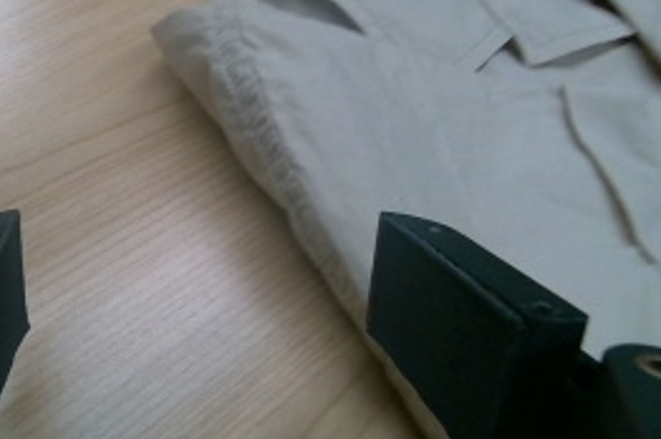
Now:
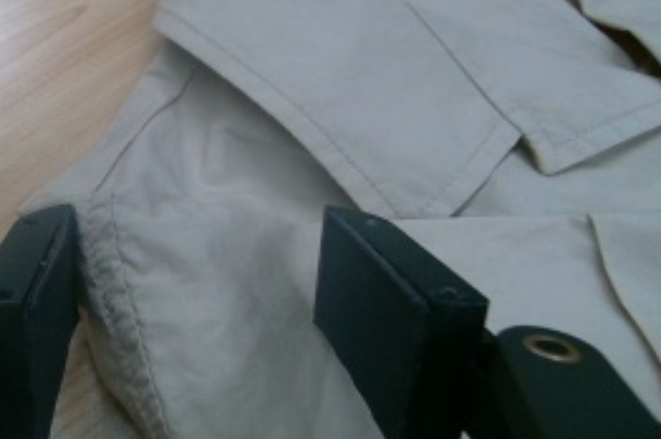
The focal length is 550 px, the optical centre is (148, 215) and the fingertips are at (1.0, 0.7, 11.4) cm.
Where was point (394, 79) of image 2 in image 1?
out of view
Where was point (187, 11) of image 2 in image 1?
out of view
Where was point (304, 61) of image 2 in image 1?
out of view
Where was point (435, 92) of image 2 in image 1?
out of view
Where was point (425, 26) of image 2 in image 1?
out of view
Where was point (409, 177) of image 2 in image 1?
[433, 51]
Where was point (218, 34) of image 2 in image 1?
out of view
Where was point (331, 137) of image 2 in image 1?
[376, 18]
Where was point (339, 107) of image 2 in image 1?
out of view
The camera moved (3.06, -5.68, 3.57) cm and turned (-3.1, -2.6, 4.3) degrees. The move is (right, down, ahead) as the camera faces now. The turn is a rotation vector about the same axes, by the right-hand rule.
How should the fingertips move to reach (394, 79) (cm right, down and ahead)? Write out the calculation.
Same point in image 1: out of view, so can't triangulate
Estimated depth ~ 13.0 cm
Right of the camera = (x - centre x) * depth / focal length = (394 - 148) * 13.0 / 550 = 5.8 cm
Down from the camera = (y - centre y) * depth / focal length = (79 - 215) * 13.0 / 550 = -3.2 cm
Offset = (right, down, depth) - fingertips = (5.8, -3.2, 13.0) - (1.0, 0.7, 11.4) = (4.8, -3.9, 1.6) cm
Between the fingers? no
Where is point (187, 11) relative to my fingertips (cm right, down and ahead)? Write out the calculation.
Same point in image 1: out of view, so can't triangulate
Estimated depth ~ 14.3 cm
Right of the camera = (x - centre x) * depth / focal length = (187 - 148) * 14.3 / 550 = 1.0 cm
Down from the camera = (y - centre y) * depth / focal length = (11 - 215) * 14.3 / 550 = -5.3 cm
Offset = (right, down, depth) - fingertips = (1.0, -5.3, 14.3) - (1.0, 0.7, 11.4) = (0.0, -6.0, 2.9) cm
Between the fingers? no
